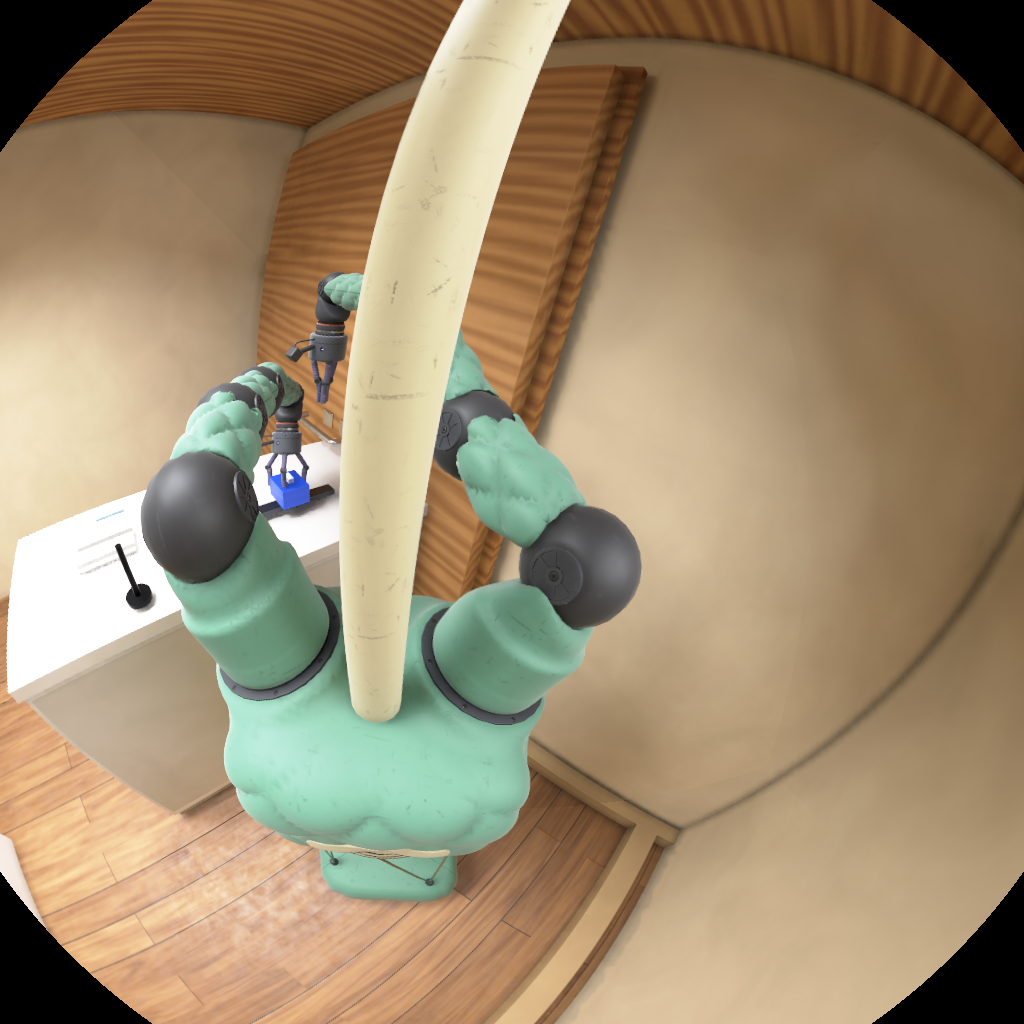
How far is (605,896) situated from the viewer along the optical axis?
32.19 inches

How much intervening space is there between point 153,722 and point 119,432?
1.767 metres

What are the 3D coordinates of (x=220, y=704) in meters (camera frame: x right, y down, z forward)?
(-0.800, 0.528, 0.720)

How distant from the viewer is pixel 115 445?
124.8 cm

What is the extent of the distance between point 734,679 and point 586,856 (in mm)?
963

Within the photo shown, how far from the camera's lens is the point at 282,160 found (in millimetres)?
1160

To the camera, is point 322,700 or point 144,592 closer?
point 322,700

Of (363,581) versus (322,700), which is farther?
(322,700)

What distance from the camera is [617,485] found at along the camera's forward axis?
0.883 m

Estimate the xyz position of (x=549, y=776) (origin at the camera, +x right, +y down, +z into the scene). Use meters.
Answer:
(0.155, 1.096, 1.293)

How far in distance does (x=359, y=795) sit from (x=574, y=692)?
3.428 feet

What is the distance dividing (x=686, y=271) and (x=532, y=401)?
0.476 metres

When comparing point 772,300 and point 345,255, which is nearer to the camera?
point 772,300

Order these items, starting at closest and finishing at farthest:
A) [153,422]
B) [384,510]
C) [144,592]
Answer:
1. [384,510]
2. [144,592]
3. [153,422]

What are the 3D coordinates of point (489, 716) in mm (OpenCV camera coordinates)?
(-23, 212, 351)

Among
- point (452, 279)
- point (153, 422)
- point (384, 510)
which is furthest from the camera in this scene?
point (153, 422)

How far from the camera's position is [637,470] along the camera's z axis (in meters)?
0.843

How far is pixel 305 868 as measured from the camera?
28.58 inches

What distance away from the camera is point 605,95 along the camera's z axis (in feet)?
1.449

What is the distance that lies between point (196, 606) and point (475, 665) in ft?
0.866

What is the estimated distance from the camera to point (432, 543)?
115.7 centimetres

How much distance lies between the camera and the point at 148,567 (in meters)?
0.570

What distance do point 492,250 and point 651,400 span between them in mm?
512
